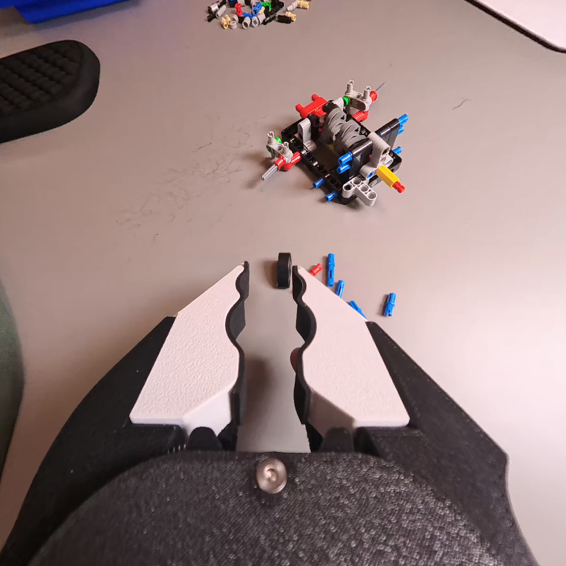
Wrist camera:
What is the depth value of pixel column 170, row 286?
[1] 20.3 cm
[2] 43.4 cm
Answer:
[1]
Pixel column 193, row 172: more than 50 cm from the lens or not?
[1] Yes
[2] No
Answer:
[2]
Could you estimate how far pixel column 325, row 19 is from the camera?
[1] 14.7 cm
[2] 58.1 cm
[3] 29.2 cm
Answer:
[3]
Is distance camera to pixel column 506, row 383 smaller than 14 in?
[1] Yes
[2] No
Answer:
[1]
